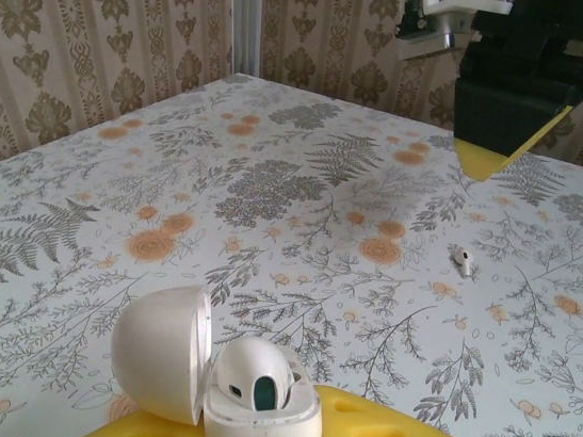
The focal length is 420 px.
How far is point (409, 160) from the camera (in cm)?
55.1
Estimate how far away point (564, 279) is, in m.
0.379
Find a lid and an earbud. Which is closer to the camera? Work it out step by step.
Lid: at (161, 343), depth ≈ 6.5 cm
Earbud: at (462, 256), depth ≈ 38.4 cm
Compare the depths: 6.5 < 38.4
Closer: lid
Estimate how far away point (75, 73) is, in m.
0.566
